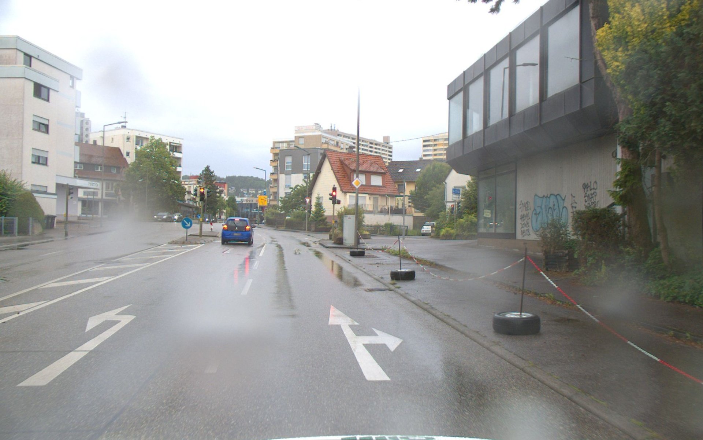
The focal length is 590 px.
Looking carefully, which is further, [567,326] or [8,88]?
[8,88]

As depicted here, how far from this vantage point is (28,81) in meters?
50.4

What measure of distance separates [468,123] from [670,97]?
16263 mm

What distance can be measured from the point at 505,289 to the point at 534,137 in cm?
850

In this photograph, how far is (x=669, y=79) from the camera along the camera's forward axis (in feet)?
28.6

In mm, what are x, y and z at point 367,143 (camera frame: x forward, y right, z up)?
(30333, 502, 3535)

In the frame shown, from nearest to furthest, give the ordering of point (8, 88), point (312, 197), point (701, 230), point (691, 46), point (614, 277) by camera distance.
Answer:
point (691, 46), point (701, 230), point (614, 277), point (8, 88), point (312, 197)

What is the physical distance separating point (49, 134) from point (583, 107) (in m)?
50.7

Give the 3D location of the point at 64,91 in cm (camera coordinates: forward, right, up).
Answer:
(5867, -2904, 1181)

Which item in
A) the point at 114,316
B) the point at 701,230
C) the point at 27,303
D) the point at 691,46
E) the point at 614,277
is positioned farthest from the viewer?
the point at 614,277

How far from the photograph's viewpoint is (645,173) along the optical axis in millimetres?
12225

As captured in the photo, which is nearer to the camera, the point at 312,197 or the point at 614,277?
the point at 614,277

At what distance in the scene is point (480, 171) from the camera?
2723 centimetres

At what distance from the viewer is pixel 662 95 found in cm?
848

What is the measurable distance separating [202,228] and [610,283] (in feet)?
99.4

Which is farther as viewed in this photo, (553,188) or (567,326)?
(553,188)

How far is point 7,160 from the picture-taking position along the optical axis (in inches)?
1972

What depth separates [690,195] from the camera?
9.70 m

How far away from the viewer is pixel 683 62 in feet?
27.6

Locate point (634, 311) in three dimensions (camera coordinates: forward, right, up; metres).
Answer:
(8.92, 4.18, -1.36)

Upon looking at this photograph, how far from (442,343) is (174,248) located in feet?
66.9

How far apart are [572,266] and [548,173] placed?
19.6ft

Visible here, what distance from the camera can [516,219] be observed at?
22.9 m
